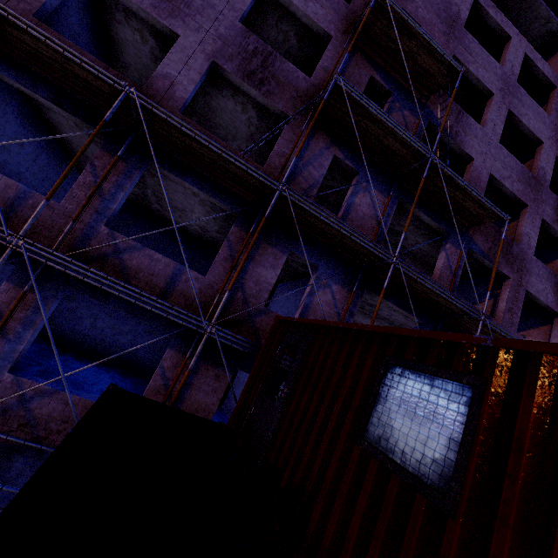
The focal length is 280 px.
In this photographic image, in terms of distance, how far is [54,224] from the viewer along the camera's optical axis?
6.95 meters

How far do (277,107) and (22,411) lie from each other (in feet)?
36.1

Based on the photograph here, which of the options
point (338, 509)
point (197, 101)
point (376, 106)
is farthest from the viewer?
point (197, 101)

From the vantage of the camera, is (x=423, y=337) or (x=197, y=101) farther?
(x=197, y=101)

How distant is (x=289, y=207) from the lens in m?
8.20

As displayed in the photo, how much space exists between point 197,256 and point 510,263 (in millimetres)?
15540

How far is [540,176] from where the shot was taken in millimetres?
14195

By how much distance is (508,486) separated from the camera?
1.62 meters

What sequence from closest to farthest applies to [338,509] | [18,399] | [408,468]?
[408,468]
[338,509]
[18,399]

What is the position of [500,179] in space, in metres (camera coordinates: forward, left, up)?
(13.09, -10.41, 4.68)

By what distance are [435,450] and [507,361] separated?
0.83 m

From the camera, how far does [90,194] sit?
7.04 meters

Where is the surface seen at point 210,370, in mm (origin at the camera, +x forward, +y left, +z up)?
(7902, 1939, -2605)

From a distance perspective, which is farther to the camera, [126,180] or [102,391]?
[102,391]

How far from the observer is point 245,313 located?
838 cm

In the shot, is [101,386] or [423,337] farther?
[101,386]

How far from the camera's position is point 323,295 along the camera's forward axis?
30.7 ft

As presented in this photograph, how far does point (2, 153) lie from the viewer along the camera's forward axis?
892 centimetres

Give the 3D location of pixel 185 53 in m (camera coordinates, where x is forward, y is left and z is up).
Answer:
(8.48, 2.85, 6.85)

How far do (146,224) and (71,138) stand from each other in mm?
5539

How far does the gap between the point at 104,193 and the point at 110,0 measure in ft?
22.6

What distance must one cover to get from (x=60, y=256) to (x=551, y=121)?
2263cm

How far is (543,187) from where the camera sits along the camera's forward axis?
14188 mm
